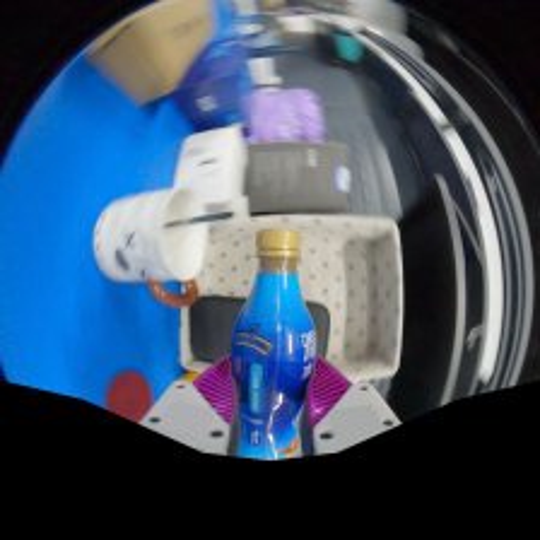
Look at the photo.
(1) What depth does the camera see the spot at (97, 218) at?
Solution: 5.7 in
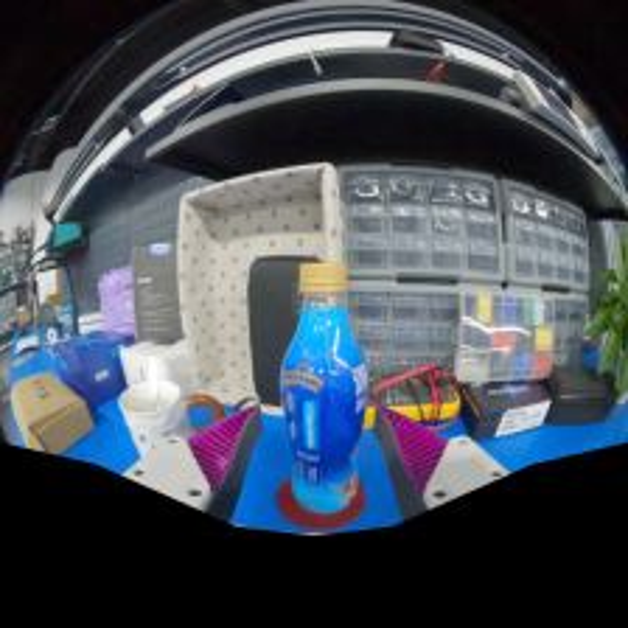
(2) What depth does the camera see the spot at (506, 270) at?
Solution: 11.8 in
